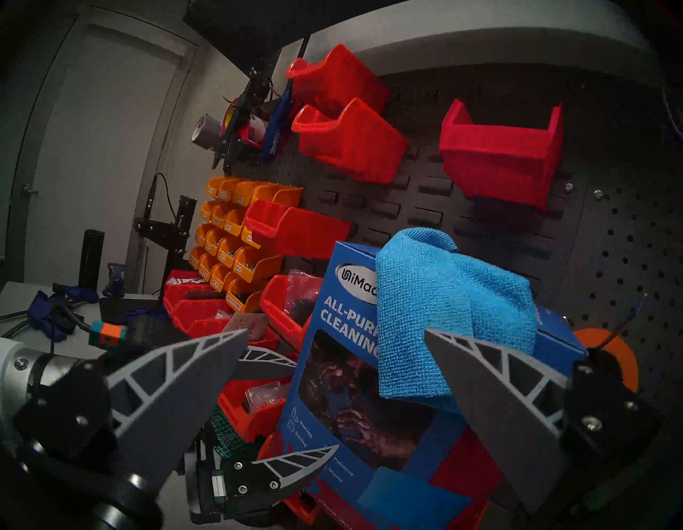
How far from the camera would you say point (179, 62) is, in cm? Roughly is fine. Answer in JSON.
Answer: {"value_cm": 176}
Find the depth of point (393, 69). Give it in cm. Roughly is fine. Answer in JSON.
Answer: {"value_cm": 59}
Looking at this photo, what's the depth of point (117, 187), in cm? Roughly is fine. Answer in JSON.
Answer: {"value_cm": 176}
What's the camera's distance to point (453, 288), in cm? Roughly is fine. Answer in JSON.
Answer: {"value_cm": 15}
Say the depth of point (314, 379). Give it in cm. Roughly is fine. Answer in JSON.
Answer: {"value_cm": 23}
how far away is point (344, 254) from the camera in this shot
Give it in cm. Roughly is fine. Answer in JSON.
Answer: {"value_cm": 21}
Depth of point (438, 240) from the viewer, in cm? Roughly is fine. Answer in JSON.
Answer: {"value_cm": 20}
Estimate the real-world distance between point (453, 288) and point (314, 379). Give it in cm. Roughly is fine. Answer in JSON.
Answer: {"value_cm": 15}
